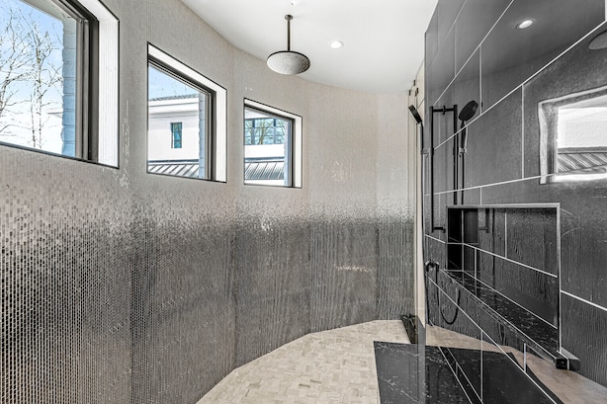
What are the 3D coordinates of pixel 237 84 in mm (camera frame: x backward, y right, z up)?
(-2921, -561, 1005)

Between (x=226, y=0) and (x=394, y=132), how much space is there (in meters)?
2.37

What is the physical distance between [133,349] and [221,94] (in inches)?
76.1

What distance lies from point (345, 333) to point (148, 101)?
112 inches

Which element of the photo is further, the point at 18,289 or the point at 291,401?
the point at 291,401

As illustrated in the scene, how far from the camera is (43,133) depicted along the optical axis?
4.75 ft

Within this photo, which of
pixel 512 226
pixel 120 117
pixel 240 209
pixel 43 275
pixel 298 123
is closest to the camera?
pixel 512 226

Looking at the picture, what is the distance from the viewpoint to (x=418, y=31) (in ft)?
8.43

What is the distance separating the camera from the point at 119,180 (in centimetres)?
179

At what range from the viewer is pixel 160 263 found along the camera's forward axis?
2.10 m

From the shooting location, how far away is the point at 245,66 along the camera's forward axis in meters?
3.00

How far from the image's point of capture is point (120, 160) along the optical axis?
180 centimetres

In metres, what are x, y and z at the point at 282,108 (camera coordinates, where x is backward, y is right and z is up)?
(-3.37, -0.21, 0.93)

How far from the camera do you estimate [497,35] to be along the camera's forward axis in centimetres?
119

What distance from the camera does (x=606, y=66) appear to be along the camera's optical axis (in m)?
0.64

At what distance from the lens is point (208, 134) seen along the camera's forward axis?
273 cm

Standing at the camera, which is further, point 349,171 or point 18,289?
point 349,171

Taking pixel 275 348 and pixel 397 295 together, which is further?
pixel 397 295

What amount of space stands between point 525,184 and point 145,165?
1.88 m

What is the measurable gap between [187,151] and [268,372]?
189 cm

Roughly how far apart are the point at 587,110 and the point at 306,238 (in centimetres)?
300

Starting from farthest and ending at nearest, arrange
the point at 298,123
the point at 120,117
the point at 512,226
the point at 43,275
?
1. the point at 298,123
2. the point at 120,117
3. the point at 43,275
4. the point at 512,226

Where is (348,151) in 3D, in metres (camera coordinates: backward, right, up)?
(-3.88, 0.51, 0.57)
